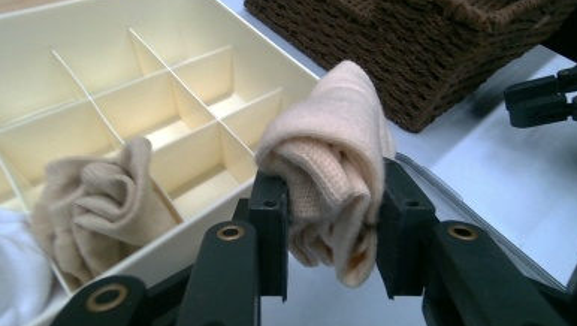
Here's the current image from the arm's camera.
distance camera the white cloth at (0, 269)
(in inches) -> Around 5.2 in.
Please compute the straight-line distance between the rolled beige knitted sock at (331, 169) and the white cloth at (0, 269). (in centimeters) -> It comes to 14.4 cm.
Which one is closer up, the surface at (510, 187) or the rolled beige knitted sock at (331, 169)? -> It looks like the rolled beige knitted sock at (331, 169) is nearer.
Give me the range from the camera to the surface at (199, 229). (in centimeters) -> About 15.5 cm.
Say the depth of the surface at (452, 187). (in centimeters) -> Estimated at 27.2 cm.
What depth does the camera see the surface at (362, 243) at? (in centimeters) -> The camera is 9.2 cm from the surface at (362, 243).
